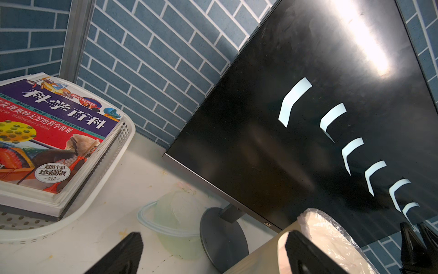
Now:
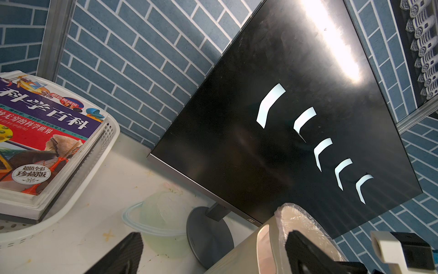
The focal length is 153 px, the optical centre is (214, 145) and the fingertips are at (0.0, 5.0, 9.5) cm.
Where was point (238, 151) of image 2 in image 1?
[255, 151]
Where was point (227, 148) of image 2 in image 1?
[243, 148]
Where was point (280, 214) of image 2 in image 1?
[305, 220]
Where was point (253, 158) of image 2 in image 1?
[271, 159]
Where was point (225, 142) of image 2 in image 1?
[242, 142]
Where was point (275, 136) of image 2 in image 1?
[297, 136]
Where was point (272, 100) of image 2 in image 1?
[296, 96]
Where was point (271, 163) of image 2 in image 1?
[292, 164]
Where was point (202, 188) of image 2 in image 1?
[215, 189]
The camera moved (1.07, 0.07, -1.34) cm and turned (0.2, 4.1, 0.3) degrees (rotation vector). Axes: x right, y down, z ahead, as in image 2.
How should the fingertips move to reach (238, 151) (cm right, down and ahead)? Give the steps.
Match in image 1: (255, 151)
Lens distortion: small
Without the rotation = (255, 151) rotated by (-0.2, -4.1, -0.3) degrees = (244, 151)
Disparity in x = 244 - 238 = 6 px, too small to triangulate
Estimated depth ≈ 30.2 cm
Right of the camera ≈ 4.6 cm
Down from the camera ≈ 1.0 cm
Offset = (right, down, depth) - fingertips = (4.6, 1.0, 30.2) - (0.0, 5.0, 9.5) = (4.6, -4.0, 20.7) cm
Is that point where the fingertips would close? no
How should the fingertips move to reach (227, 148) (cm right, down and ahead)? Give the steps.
Match in image 1: (243, 148)
Lens distortion: small
Without the rotation = (243, 148) rotated by (-0.2, -4.1, -0.3) degrees = (232, 148)
Disparity in x = 232 - 227 = 5 px, too small to triangulate
Estimated depth ≈ 29.6 cm
Right of the camera ≈ 2.4 cm
Down from the camera ≈ 0.4 cm
Offset = (right, down, depth) - fingertips = (2.4, 0.4, 29.6) - (0.0, 5.0, 9.5) = (2.4, -4.6, 20.1) cm
Is that point where the fingertips would close? no
